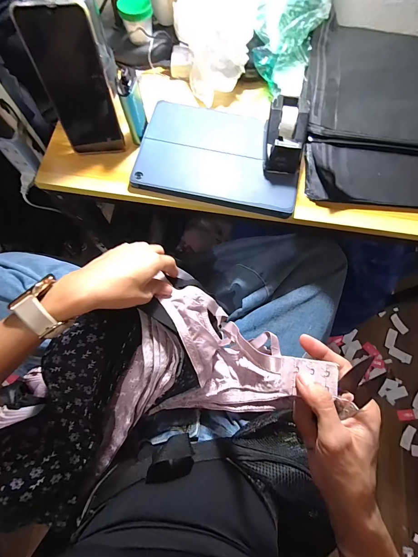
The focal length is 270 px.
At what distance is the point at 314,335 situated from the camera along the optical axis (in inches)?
18.22

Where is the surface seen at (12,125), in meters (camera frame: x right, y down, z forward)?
(-0.286, -0.224, 0.395)

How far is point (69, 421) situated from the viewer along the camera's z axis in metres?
0.310

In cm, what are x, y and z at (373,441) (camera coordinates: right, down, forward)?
(12.9, 12.9, 21.3)

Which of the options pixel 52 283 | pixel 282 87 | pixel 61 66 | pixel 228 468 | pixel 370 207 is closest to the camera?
pixel 52 283

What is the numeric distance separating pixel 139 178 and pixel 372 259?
0.640m

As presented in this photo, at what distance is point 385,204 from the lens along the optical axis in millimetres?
393

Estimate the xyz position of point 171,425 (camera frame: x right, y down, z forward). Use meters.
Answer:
(-0.051, 0.202, 0.373)

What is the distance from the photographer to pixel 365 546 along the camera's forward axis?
21.9 centimetres

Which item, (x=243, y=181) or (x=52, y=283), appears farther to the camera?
(x=243, y=181)

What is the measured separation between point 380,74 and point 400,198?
0.792ft

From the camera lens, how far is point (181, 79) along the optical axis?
0.462 metres

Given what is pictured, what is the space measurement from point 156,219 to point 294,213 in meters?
0.698

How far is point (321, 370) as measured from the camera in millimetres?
245

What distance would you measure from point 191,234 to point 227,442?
0.827 metres

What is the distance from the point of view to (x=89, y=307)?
250mm

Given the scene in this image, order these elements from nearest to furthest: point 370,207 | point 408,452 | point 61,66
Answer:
point 370,207 < point 61,66 < point 408,452

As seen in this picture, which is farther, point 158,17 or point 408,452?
point 408,452

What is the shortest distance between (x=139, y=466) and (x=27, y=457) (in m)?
0.124

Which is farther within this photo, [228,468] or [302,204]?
[302,204]

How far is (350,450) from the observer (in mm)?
206

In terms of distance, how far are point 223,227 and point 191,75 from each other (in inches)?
25.04

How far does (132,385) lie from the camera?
1.075 feet
